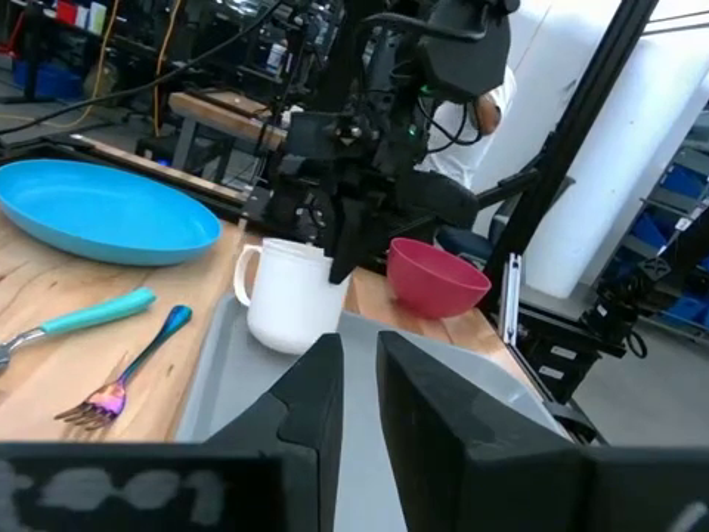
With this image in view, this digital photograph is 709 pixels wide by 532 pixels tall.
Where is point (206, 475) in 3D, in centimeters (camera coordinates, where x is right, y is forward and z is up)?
(-1.1, 3.4, -1.5)

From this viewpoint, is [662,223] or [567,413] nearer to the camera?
[567,413]

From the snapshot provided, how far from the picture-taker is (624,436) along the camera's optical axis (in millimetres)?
2486

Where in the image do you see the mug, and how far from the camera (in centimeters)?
(296,297), 42.5 centimeters

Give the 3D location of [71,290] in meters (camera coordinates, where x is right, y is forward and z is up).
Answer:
(-0.255, 0.411, -0.022)

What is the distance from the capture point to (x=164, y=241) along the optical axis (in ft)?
1.866

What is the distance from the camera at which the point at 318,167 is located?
1.408ft

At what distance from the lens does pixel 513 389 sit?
523 millimetres

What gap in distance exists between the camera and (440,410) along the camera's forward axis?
69 mm

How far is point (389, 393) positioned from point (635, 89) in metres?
4.435

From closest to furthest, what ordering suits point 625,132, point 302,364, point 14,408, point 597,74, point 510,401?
point 302,364, point 14,408, point 510,401, point 597,74, point 625,132

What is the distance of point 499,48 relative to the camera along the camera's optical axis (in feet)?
1.070

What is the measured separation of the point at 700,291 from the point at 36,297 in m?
4.977

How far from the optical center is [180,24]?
3178mm

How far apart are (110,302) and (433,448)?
387mm

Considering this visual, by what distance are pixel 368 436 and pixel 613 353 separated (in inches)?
26.76

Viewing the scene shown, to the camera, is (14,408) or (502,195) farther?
(502,195)

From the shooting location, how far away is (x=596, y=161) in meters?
3.938
